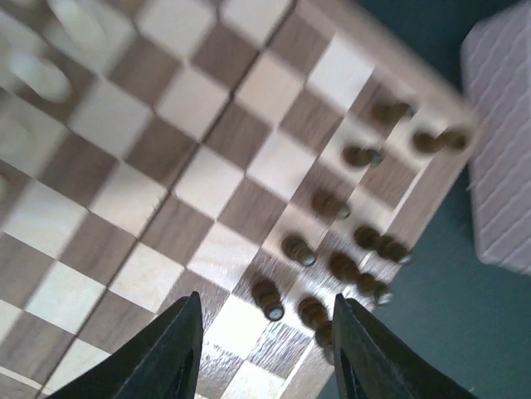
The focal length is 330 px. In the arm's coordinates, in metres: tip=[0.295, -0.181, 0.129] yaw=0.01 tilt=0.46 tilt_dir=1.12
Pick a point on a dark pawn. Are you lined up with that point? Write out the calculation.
Dark pawn: at (266, 295)
Going straight down, the gripper lands at: (235, 255)
Error right in the image ≈ 0.016 m
Error up in the image ≈ -0.020 m
Image right, in the arm's axes = (cos(yaw), sin(yaw)) = (cos(0.01), sin(0.01)) = (1.000, 0.010)
Image up, in the arm's axes = (-sin(yaw), cos(yaw)) = (-0.010, 1.000)
Move = error right × image right + error up × image up = 0.016 × (1.000, 0.010) + (-0.020) × (-0.010, 1.000) = (0.016, -0.020) m
Goal = tip + move = (0.295, -0.181) + (0.016, -0.020) = (0.311, -0.201) m
Length of the move = √(0.016² + (-0.020)²) = 0.026 m
Lined up (within 0.02 m)? 0.026 ≥ 0.02, so no
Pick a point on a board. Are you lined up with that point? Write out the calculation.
Board: at (161, 184)
Going straight down, the gripper lands at: (235, 255)
Error right in the image ≈ -0.040 m
Error up in the image ≈ 0.039 m
Image right, in the arm's axes = (cos(yaw), sin(yaw)) = (cos(0.01), sin(0.01)) = (1.000, 0.010)
Image up, in the arm's axes = (-sin(yaw), cos(yaw)) = (-0.010, 1.000)
Move = error right × image right + error up × image up = -0.040 × (1.000, 0.010) + 0.039 × (-0.010, 1.000) = (-0.040, 0.039) m
Goal = tip + move = (0.295, -0.181) + (-0.040, 0.039) = (0.255, -0.142) m
Length of the move = √((-0.040)² + 0.039²) = 0.056 m
Lined up (within 0.02 m)? 0.056 ≥ 0.02, so no
